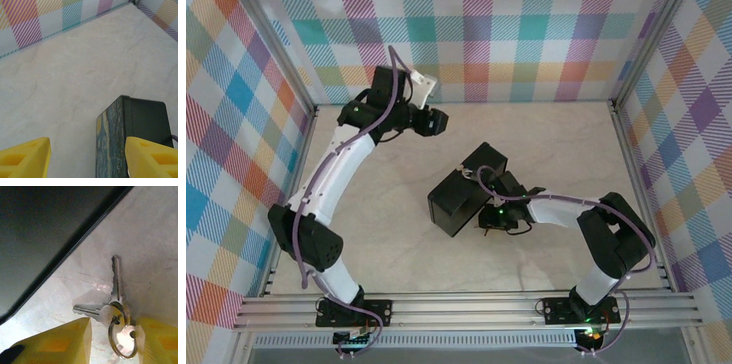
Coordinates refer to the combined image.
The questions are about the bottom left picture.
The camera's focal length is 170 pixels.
Question: Gripper-frame vertical error to the key seen at 116,280?
(a) down 2.1 centimeters
(b) up 2.1 centimeters
Answer: b

Question: Along the gripper's forward direction, how far do the fingertips have left to the key seen at 116,280 in centimetres?
Answer: 1.3 centimeters

